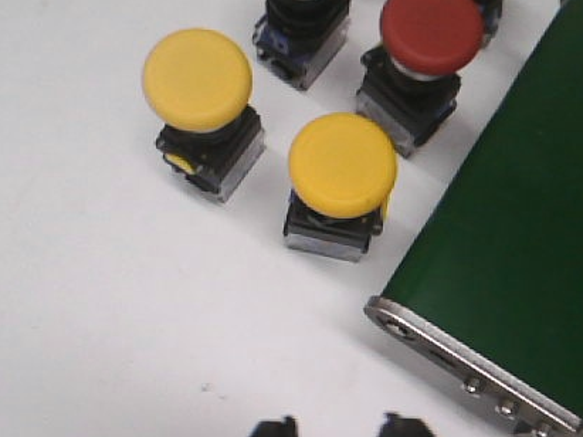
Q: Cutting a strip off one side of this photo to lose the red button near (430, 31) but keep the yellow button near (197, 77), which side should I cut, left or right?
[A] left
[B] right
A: B
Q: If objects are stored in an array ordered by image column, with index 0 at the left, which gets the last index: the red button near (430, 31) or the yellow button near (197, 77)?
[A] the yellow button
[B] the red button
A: B
